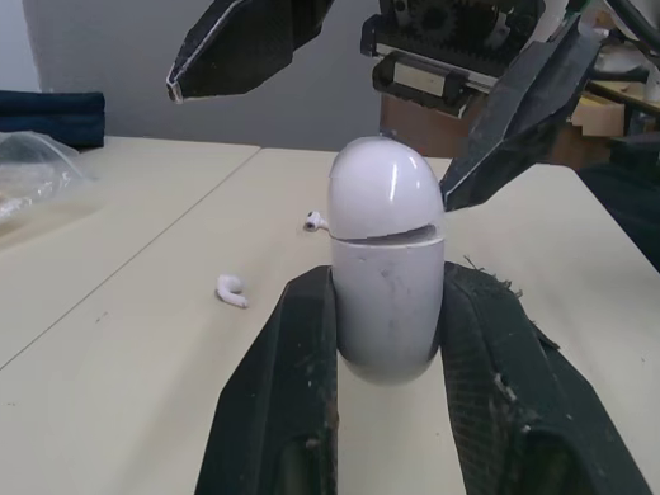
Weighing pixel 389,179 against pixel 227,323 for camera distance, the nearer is pixel 389,179.
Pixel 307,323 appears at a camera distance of 76 millimeters.
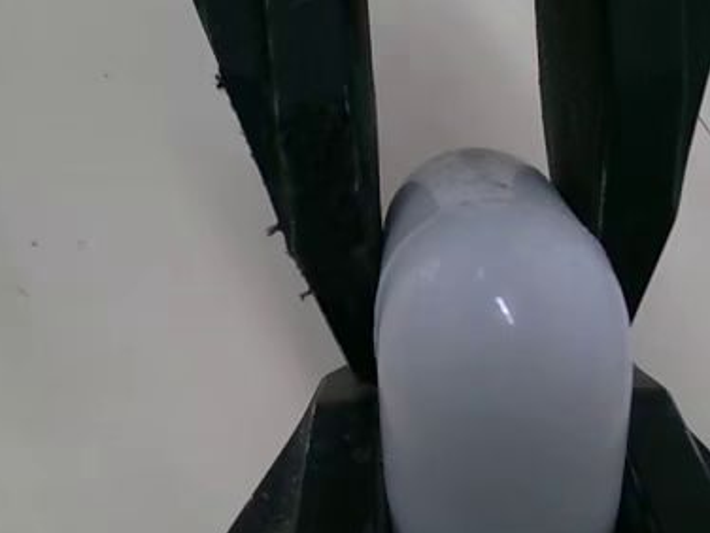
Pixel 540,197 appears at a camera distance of 68 millimeters.
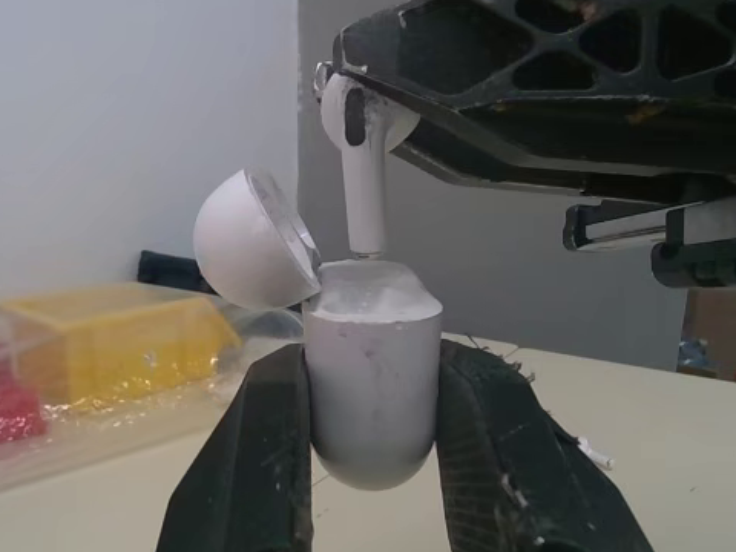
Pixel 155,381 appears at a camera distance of 483 millimeters.
